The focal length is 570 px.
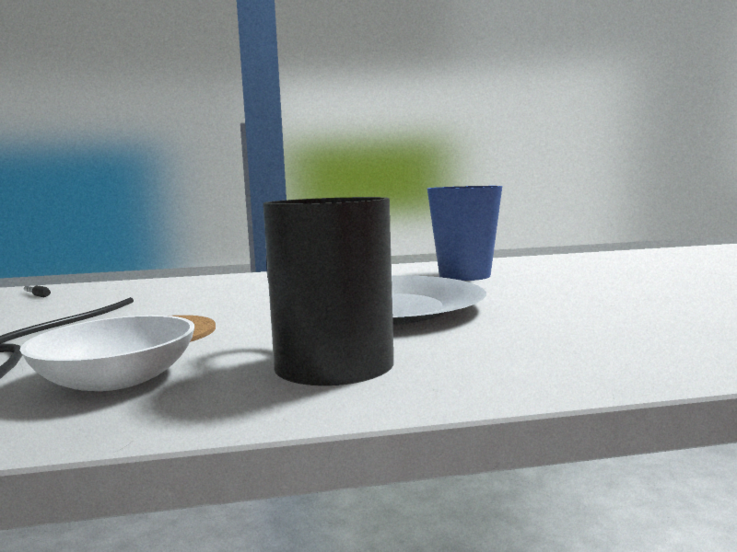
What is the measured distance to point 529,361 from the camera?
380mm

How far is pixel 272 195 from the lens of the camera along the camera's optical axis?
1948 millimetres

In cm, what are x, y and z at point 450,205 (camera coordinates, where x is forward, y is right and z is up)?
(64.3, 9.4, 8.0)

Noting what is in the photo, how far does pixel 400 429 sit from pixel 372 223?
0.124m

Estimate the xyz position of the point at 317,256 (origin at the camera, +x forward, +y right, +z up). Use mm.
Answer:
(334, -30, 12)

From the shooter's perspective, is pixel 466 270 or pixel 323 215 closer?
pixel 323 215

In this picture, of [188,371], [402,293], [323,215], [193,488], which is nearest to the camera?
[193,488]

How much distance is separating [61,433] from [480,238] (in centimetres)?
47.6

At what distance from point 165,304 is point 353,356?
318 mm

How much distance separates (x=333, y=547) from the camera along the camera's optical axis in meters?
1.138

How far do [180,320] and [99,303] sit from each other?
0.260 metres

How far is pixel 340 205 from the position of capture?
1.082ft

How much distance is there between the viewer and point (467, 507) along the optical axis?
1.259 meters

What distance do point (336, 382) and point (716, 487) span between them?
1328mm

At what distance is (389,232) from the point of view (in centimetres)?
36.3

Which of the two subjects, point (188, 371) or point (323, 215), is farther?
point (188, 371)

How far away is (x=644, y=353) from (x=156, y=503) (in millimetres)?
317

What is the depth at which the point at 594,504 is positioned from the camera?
1.253m

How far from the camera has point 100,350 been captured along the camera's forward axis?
1.318ft

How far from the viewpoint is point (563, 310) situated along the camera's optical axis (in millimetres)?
511

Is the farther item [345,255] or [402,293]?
[402,293]

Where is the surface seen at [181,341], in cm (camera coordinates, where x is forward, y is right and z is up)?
(35.7, -11.8, -4.1)

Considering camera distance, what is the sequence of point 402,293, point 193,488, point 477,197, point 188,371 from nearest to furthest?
point 193,488, point 188,371, point 402,293, point 477,197
